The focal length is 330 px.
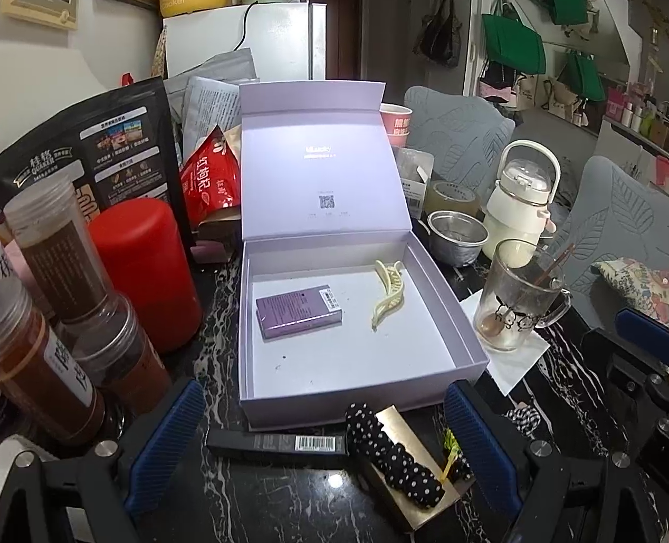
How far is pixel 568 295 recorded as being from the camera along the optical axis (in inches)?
12.00

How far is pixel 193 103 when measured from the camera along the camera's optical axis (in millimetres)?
504

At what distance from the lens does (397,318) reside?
376mm

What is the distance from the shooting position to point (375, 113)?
0.487 metres

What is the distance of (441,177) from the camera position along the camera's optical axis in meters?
0.738

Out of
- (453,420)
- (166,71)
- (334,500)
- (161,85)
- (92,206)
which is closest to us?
(453,420)

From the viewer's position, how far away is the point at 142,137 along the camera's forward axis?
12.10 inches

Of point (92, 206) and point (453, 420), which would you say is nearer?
point (453, 420)

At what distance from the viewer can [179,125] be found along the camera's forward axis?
1.836 feet

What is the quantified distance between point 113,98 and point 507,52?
1934mm

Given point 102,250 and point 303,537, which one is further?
point 102,250

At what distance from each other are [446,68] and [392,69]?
1114 mm

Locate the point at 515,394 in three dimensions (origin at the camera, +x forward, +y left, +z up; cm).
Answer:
(29.6, -20.0, -13.0)

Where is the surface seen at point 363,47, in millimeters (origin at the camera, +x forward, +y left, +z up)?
(3131, -365, 2631)

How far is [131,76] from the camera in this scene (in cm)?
62.7

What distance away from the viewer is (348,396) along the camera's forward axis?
0.247 meters

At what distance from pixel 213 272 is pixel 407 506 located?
0.377 m

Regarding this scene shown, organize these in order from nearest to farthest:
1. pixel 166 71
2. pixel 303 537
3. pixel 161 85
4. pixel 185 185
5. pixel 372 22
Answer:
pixel 303 537 < pixel 161 85 < pixel 185 185 < pixel 166 71 < pixel 372 22

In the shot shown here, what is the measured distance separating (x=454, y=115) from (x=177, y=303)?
82.5 cm

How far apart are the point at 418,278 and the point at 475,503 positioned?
0.281 metres

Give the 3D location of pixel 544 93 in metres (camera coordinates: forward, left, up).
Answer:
(1.739, -1.543, 1.322)

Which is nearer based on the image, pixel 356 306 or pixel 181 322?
pixel 181 322

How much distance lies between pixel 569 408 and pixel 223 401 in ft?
1.250
